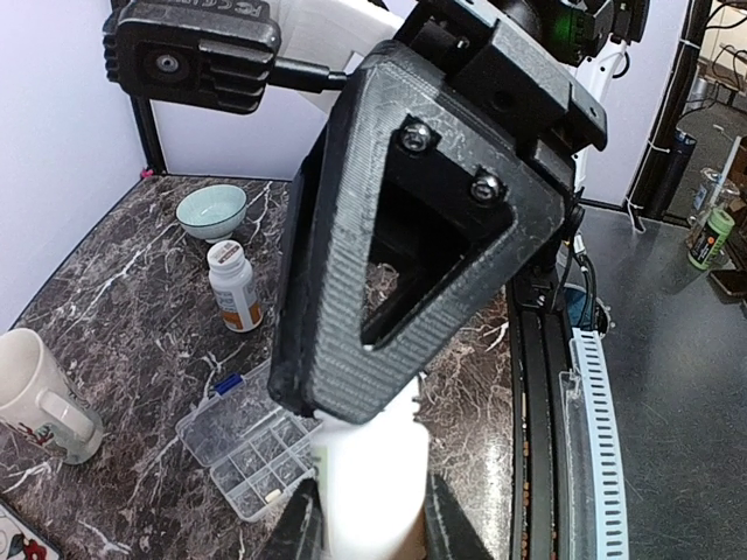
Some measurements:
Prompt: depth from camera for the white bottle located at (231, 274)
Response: 16.0 inches

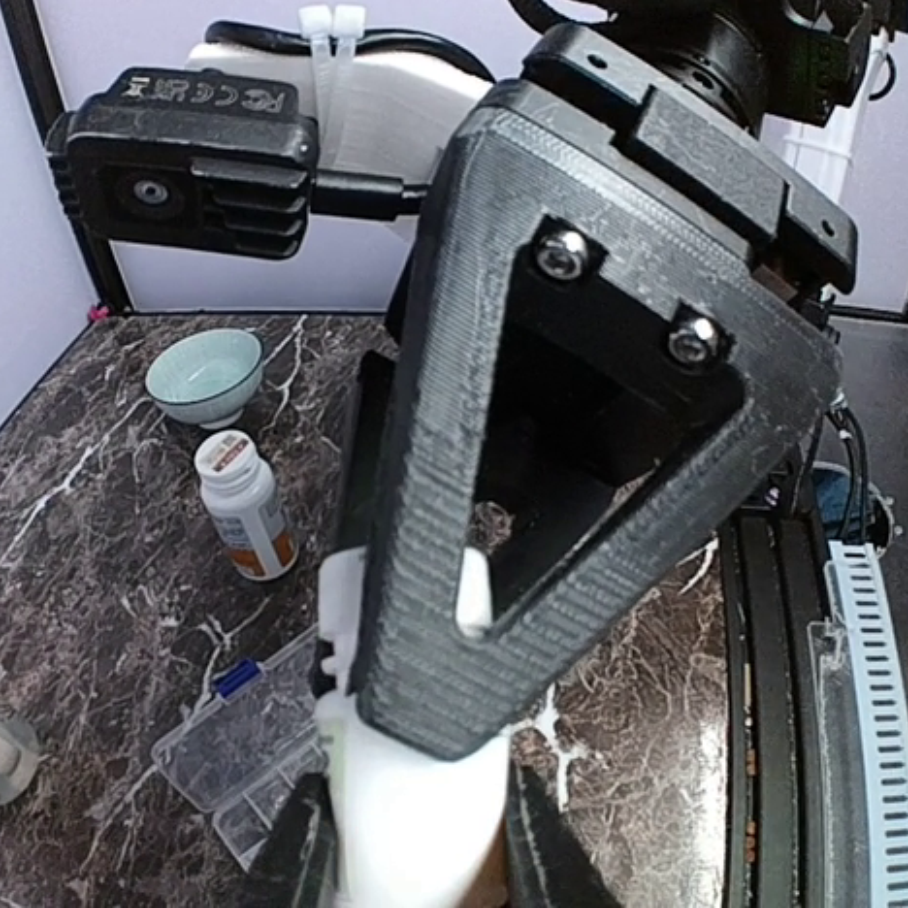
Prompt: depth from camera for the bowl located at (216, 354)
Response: 23.8 inches

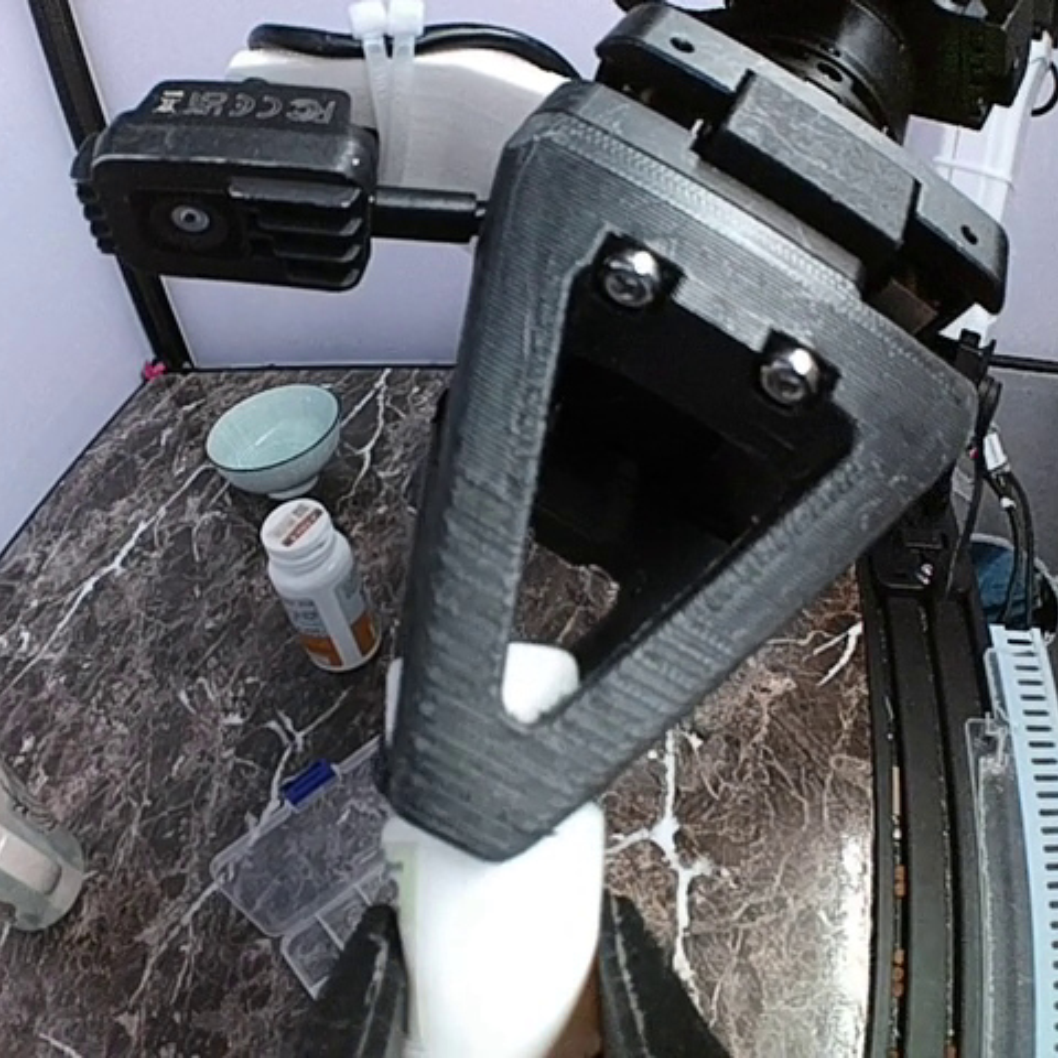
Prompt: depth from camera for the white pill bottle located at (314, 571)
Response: 16.1 inches

